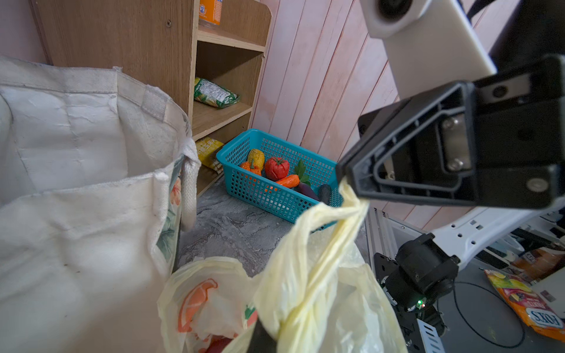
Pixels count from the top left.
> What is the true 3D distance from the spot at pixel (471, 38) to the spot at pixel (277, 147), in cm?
55.9 centimeters
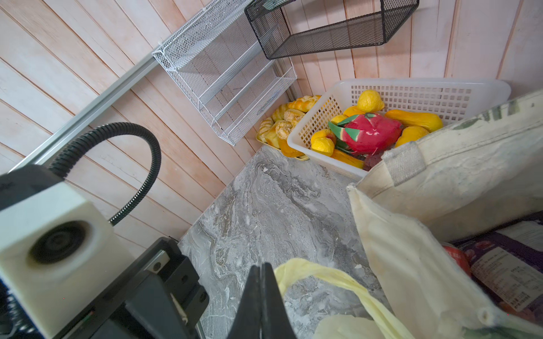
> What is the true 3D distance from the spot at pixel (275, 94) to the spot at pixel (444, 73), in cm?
42.8 centimeters
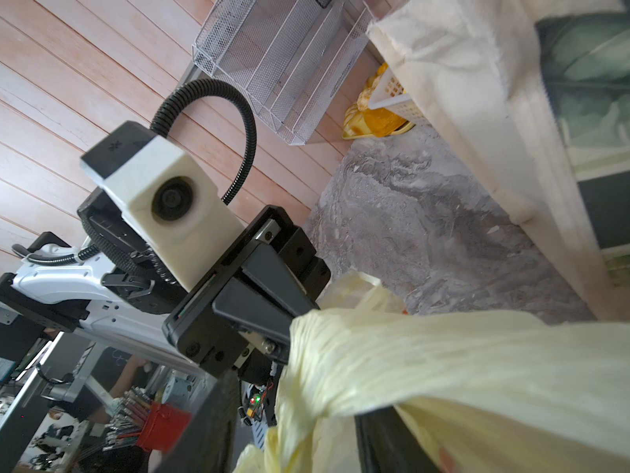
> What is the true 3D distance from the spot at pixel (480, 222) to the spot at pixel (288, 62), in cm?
52.6 centimeters
